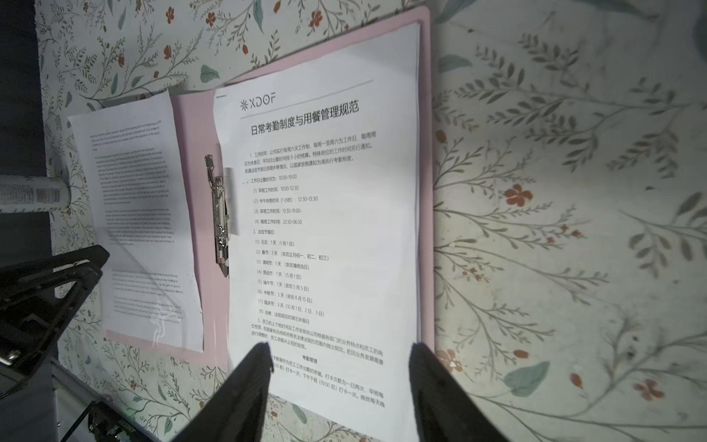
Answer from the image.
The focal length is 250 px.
From the camera, the surface at (256, 66) is more distant than the surface at (386, 175) by 5.1 centimeters.
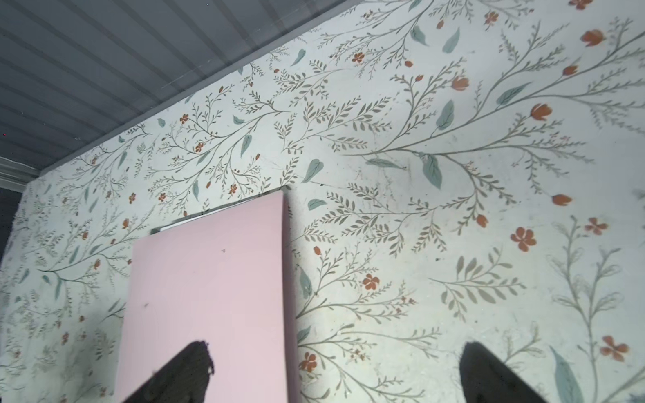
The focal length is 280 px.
From the camera, the surface at (207, 231) is more distant than the surface at (370, 320) by 9.4 centimeters.
